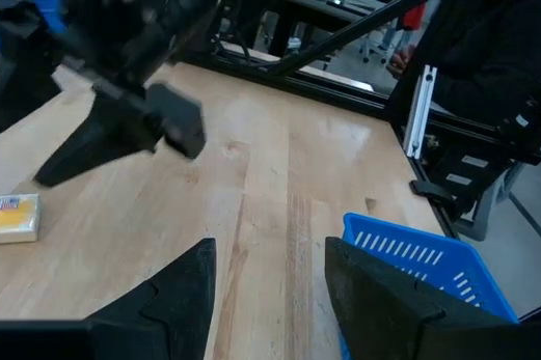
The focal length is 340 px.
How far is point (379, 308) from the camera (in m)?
0.07
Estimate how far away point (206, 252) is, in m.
0.09
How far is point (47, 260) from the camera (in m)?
0.23
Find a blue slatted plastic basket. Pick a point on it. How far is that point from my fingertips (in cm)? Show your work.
Where the fingertips would meet: pixel (268, 248), depth ≈ 11.0 cm
Blue slatted plastic basket: pixel (436, 258), depth ≈ 27.2 cm
Forward = object depth - fingertip depth = 27.2 - 11.0 = 16.2 cm
Right of the fingertips ≈ 15.2 cm
Down from the fingertips ≈ 3.7 cm
Straight-line distance = √(forward² + right² + down²) = √(16.2² + 15.2² + 3.7²) = 22.5 cm
